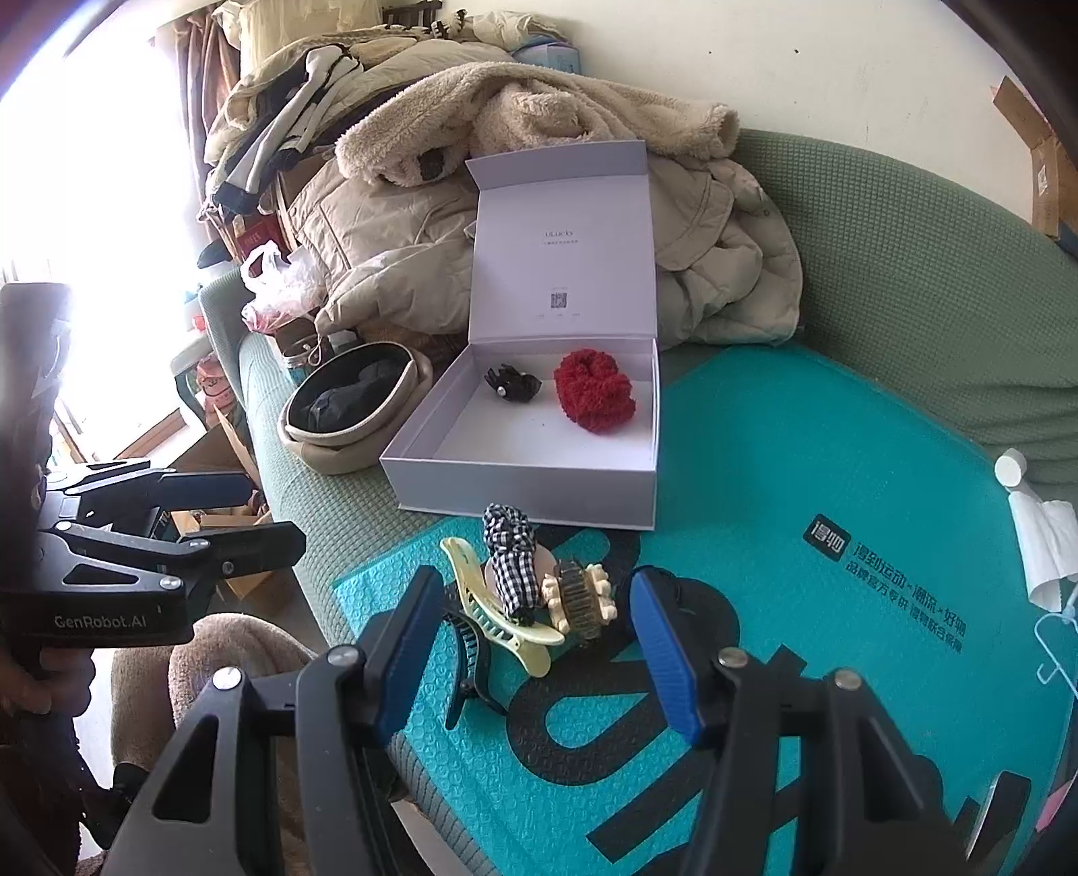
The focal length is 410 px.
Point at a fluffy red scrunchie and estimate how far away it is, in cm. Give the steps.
Pixel: (593, 391)
Opposite edges: (561, 406), (624, 374)
Span in pixels = √((624 − 561)² + (406 − 374)²) = 71 px
Real span ≈ 7.0 cm
Distance = focal length × real span / span in pixels = 410 × 7.0 / 71 = 40.4 cm
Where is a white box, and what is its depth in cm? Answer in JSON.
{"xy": [563, 269], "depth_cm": 45.0}
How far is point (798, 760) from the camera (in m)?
0.163
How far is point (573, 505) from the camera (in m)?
0.313
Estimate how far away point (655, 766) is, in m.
0.186
